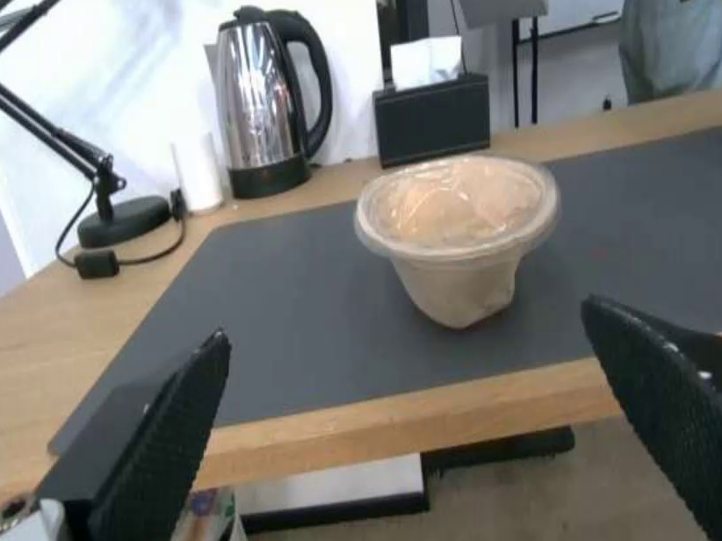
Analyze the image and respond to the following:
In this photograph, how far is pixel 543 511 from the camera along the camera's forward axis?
1110 mm

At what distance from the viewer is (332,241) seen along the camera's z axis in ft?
1.622

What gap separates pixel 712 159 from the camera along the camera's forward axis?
496 mm

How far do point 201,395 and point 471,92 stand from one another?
71.4 cm

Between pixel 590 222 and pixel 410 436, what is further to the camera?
pixel 590 222

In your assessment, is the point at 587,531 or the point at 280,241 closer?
the point at 280,241

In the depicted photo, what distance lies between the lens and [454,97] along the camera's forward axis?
73.2 cm

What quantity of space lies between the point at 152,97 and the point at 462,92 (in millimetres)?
595

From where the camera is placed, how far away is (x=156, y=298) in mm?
449

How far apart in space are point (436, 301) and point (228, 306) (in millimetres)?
204

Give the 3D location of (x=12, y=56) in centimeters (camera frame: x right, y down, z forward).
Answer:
(-66.8, -30.8, 82.6)

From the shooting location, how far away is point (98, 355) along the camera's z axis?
0.363 meters

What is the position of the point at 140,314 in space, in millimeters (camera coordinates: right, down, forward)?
(-216, 33, 418)

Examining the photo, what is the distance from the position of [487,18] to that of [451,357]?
193.0cm

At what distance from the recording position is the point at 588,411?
0.225 meters

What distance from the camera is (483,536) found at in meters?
1.077

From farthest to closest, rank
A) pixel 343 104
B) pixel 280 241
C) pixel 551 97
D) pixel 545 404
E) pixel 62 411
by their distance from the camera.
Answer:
1. pixel 551 97
2. pixel 343 104
3. pixel 280 241
4. pixel 62 411
5. pixel 545 404

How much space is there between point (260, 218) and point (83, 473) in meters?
0.571

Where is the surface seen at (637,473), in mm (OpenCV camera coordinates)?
(771, 426, 1159)

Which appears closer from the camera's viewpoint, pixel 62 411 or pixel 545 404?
pixel 545 404

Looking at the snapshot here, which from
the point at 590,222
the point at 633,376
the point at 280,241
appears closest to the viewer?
the point at 633,376

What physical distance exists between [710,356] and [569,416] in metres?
0.153

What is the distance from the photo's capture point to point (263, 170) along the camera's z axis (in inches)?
28.58
